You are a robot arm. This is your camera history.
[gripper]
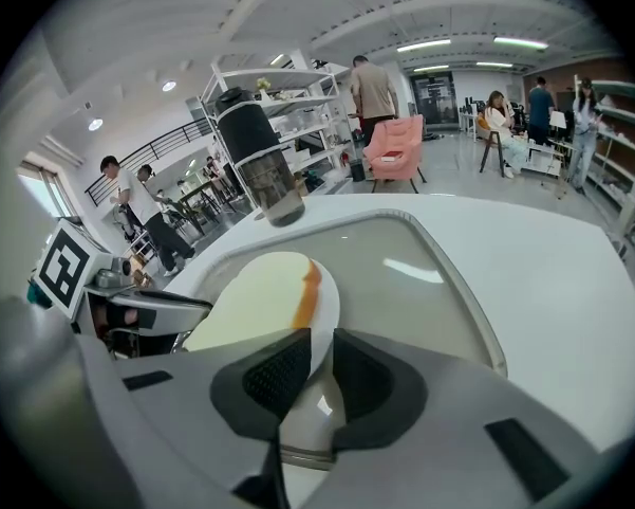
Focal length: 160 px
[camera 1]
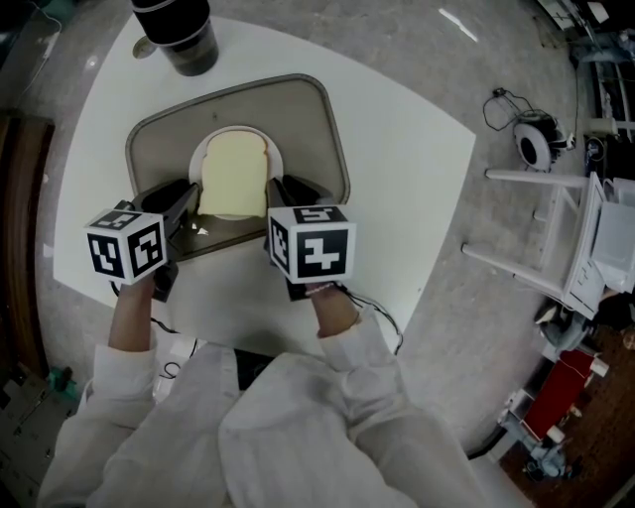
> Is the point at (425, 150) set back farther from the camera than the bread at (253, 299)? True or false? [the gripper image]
True.
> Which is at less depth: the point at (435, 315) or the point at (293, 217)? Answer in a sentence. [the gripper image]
The closer one is the point at (435, 315).
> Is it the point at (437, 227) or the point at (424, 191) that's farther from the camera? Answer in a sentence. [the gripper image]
The point at (424, 191) is the more distant one.
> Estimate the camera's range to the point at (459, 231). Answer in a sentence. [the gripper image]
It's 152 mm away.
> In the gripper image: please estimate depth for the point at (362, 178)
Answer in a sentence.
The point at (362, 178) sits about 2446 mm away.
